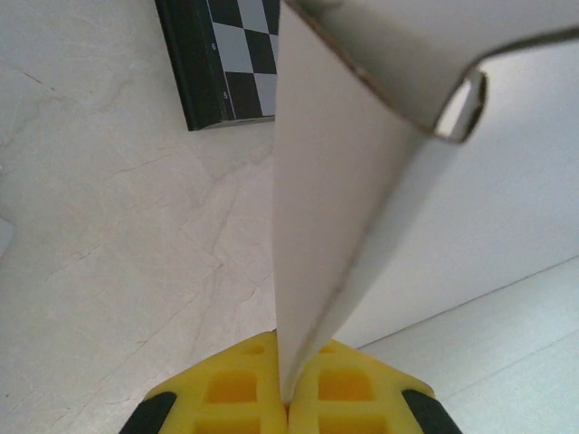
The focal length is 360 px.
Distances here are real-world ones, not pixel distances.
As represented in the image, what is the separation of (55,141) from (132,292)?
0.115 metres

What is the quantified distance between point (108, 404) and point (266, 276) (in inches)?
7.54

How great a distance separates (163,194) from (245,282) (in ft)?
0.415

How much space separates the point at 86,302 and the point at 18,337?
1.59 inches

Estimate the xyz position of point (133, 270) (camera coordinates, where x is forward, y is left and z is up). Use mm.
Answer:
(263, 112, -39)

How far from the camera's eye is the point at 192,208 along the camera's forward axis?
0.312 m

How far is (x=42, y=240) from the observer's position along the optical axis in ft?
0.707

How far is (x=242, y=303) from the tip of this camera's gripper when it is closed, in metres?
0.271

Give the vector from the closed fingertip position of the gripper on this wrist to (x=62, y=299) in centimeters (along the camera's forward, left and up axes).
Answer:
(13.0, 14.1, -1.6)

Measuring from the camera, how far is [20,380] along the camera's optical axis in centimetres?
20.2

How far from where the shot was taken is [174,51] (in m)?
0.300

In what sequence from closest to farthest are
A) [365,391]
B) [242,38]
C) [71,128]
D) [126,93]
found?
[365,391] < [71,128] < [126,93] < [242,38]

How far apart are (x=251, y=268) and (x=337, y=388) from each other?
0.302 meters

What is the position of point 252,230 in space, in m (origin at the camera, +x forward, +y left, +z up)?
(0.376, 0.033, -0.013)

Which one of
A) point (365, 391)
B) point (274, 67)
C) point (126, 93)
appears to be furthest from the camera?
point (274, 67)

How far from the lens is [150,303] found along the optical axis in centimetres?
27.3

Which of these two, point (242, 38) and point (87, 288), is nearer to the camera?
point (87, 288)

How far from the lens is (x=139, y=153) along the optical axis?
27.4 cm

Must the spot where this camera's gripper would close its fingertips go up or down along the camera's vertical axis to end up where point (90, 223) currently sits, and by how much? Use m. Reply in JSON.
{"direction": "up", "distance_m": 0.031}

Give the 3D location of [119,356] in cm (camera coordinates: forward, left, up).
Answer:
(25.0, 11.7, -9.8)

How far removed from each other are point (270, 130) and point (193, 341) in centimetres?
24.4

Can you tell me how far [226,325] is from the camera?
336mm

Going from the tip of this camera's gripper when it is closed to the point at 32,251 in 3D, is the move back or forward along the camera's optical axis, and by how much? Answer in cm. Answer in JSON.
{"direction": "forward", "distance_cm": 11.8}

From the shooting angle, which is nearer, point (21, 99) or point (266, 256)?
point (21, 99)

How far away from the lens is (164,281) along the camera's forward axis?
0.932ft

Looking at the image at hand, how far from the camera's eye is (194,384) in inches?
2.58
